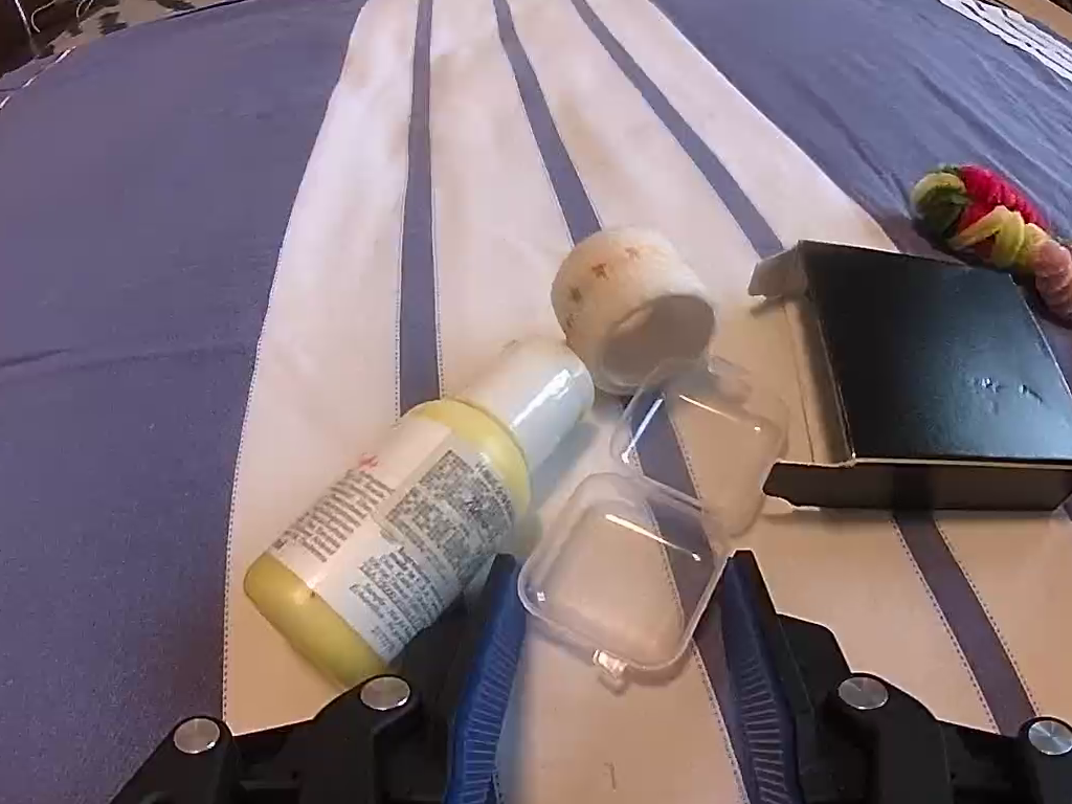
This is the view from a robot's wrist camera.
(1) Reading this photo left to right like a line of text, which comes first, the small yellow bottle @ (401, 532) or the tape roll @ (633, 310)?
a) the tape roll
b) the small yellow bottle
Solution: b
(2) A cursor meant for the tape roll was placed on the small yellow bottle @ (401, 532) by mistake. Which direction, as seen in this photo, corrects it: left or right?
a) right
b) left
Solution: a
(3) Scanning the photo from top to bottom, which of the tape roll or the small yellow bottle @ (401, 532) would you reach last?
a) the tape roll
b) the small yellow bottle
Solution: b
